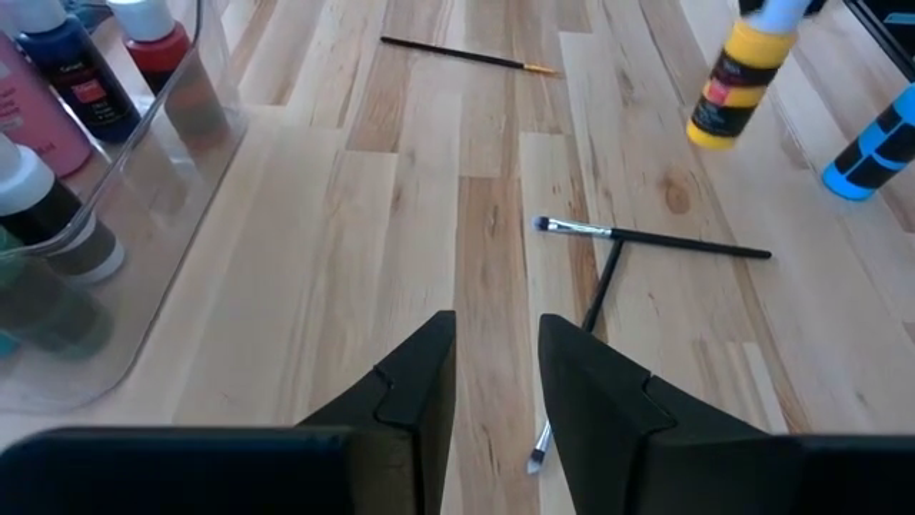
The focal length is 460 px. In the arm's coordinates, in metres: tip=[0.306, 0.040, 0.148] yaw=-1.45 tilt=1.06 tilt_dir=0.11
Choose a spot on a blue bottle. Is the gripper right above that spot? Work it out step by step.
Blue bottle: pixel (55, 42)
Where the gripper would land: (478, 494)
Error right in the image ~ -0.241 m
Error up in the image ~ 0.209 m
Image right, in the arm's axes = (cos(yaw), sin(yaw)) = (cos(-1.45), sin(-1.45)) = (0.121, -0.993)
Image up, in the arm's axes = (-sin(yaw), cos(yaw)) = (0.993, 0.121)
Move = error right * image right + error up * image up = -0.241 * (0.121, -0.993) + 0.209 * (0.993, 0.121) = (0.178, 0.265) m
Goal = tip + move = (0.306, 0.040) + (0.178, 0.265) = (0.484, 0.305) m
Distance to move = sqrt(0.178**2 + 0.265**2) = 0.319 m
Lined up (within 0.02 m)? 0.319 >= 0.02, so no
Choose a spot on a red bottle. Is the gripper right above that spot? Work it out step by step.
Red bottle: pixel (157, 42)
Where the gripper would land: (478, 494)
Error right in the image ~ -0.181 m
Error up in the image ~ 0.207 m
Image right, in the arm's axes = (cos(yaw), sin(yaw)) = (cos(-1.45), sin(-1.45)) = (0.121, -0.993)
Image up, in the arm's axes = (-sin(yaw), cos(yaw)) = (0.993, 0.121)
Move = error right * image right + error up * image up = -0.181 * (0.121, -0.993) + 0.207 * (0.993, 0.121) = (0.184, 0.205) m
Goal = tip + move = (0.306, 0.040) + (0.184, 0.205) = (0.490, 0.245) m
Distance to move = sqrt(0.184**2 + 0.205**2) = 0.275 m
Lined up (within 0.02 m)? 0.275 >= 0.02, so no
